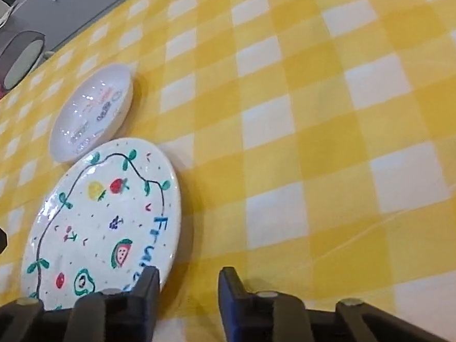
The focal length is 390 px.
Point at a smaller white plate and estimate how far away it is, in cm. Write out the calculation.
Location: (92, 112)
Edge pixels: (55, 163), (130, 67)
Size in pixels = √((130 - 55)² + (163 - 67)²) = 122 px
Physical size ≈ 9.5 cm
Distance = focal length · physical size / size in pixels = 390 · 9.5 / 122 = 30.4 cm
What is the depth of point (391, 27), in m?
0.172
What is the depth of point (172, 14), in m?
0.315
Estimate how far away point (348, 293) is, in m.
0.134
